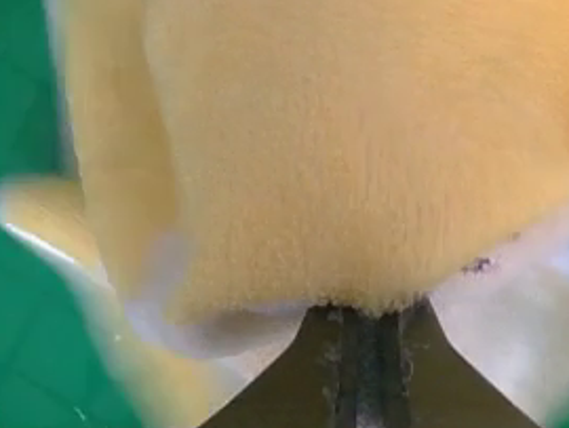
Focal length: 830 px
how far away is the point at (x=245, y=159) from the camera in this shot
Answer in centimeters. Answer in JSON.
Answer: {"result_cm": 13.3}
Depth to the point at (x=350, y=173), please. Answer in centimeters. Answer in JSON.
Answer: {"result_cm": 12.7}
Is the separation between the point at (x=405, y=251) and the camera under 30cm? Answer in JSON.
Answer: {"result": true}
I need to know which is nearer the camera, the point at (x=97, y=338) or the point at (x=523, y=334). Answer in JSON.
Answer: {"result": "point at (x=523, y=334)"}
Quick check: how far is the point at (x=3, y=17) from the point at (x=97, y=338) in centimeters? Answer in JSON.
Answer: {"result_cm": 9.1}
